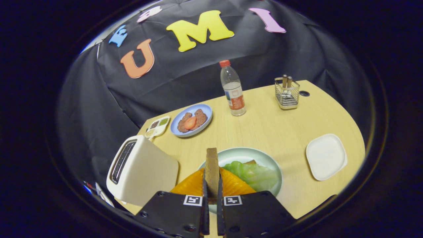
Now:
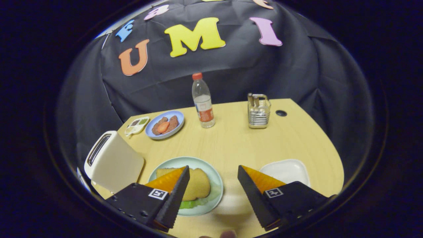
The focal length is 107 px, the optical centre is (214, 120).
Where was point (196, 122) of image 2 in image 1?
[225, 112]
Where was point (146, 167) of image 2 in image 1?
[182, 169]
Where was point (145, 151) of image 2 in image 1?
[175, 152]
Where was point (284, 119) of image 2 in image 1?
[309, 98]
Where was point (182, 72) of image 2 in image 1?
[196, 65]
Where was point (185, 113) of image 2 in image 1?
[211, 105]
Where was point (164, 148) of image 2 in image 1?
[199, 144]
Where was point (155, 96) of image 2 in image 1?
[170, 94]
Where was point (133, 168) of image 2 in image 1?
[169, 173]
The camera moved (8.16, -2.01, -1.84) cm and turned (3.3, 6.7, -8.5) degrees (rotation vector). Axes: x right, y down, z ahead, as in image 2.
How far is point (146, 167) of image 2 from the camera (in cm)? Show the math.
In image 1: (182, 169)
Lens distortion: too large to triangulate
Depth ~ 28.9 cm
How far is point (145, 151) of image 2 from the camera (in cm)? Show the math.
In image 1: (175, 152)
Lens distortion: too large to triangulate
Depth ~ 36.0 cm
